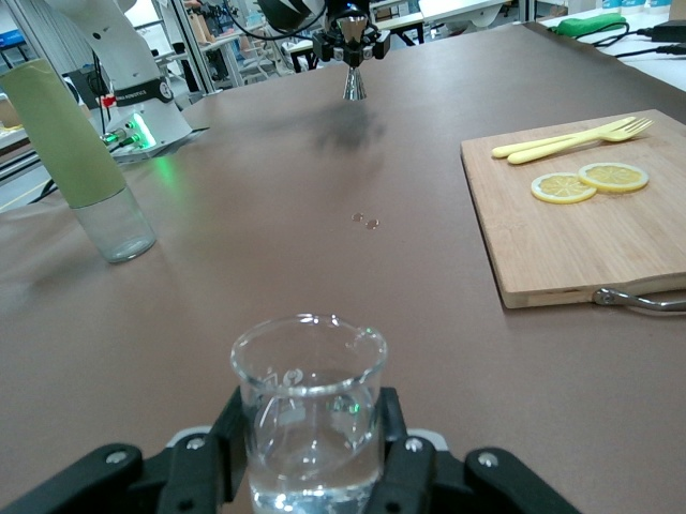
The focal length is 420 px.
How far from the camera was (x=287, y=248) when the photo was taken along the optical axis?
0.462 meters

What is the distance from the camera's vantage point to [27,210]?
0.812 metres

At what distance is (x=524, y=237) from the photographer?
13.87 inches

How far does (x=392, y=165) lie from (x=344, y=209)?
0.418 ft

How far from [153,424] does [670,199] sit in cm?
45.1

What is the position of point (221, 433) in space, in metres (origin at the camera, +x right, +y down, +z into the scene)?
(-0.037, 0.052, 0.124)

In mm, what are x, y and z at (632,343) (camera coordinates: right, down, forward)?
(183, 54, 261)

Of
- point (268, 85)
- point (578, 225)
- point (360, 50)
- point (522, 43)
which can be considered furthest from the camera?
point (268, 85)

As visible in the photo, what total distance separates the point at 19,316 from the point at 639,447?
0.589 meters

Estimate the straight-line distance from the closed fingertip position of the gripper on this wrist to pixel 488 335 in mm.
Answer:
171

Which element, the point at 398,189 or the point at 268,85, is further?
the point at 268,85

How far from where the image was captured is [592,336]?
0.894 ft

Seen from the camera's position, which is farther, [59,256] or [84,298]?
[59,256]

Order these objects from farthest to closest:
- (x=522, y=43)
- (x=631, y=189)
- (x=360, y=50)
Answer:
1. (x=522, y=43)
2. (x=360, y=50)
3. (x=631, y=189)

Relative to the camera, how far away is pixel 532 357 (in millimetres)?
270

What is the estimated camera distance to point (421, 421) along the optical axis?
250 millimetres

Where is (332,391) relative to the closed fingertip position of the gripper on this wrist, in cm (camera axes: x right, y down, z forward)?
(0.7, -2.1, -4.2)

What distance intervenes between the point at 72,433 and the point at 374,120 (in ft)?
2.245

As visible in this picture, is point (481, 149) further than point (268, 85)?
No

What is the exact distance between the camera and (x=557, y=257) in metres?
0.321

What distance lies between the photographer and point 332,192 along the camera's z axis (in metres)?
0.563

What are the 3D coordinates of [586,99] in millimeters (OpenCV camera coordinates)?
(375, -248, 638)

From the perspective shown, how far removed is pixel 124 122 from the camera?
0.965 meters

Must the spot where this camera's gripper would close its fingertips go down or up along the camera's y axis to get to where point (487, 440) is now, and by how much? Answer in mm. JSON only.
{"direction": "down", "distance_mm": 42}

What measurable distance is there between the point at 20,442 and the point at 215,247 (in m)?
0.261

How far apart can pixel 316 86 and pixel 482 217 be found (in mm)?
994

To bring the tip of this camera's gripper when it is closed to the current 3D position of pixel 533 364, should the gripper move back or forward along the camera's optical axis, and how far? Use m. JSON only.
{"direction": "forward", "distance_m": 0.102}
